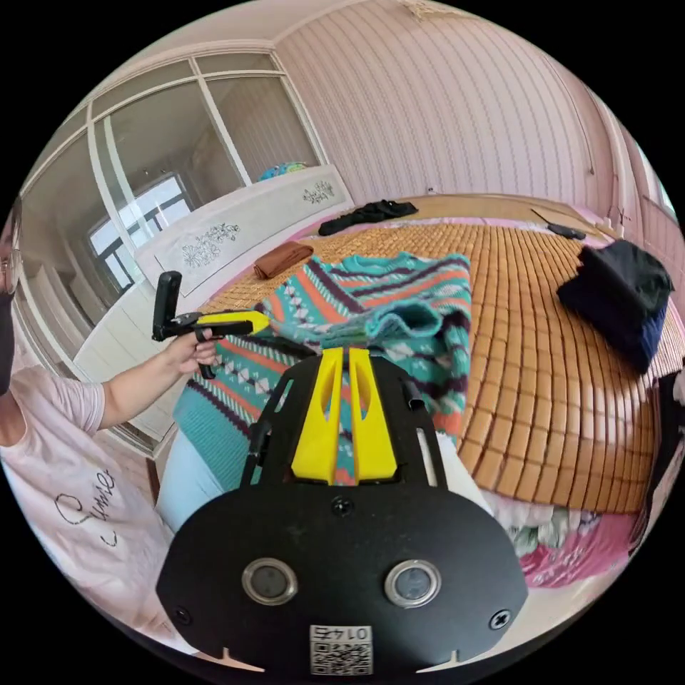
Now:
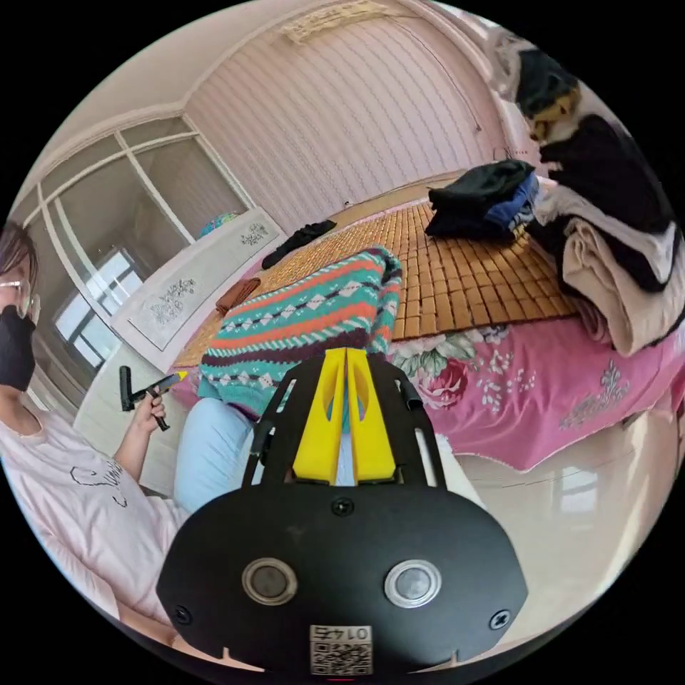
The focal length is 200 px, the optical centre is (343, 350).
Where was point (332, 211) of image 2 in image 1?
[412, 193]
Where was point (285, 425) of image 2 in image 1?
on the gripper
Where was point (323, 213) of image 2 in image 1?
[401, 192]
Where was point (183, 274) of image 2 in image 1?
[228, 217]
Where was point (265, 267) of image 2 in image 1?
[322, 233]
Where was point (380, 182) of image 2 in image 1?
[474, 180]
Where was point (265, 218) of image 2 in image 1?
[336, 178]
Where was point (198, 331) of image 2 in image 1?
[228, 285]
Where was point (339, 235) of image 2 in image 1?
[423, 228]
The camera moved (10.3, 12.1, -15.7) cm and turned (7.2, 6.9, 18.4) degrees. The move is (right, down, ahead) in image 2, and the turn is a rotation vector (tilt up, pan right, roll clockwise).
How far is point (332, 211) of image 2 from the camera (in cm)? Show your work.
Same point in image 1: (412, 193)
Lens distortion: too large to triangulate
Depth by eye ≈ 179.2 cm
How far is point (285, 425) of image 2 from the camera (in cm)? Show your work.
Same point in image 1: it moves with the camera, so can't triangulate
Depth by eye ≈ 7.2 cm
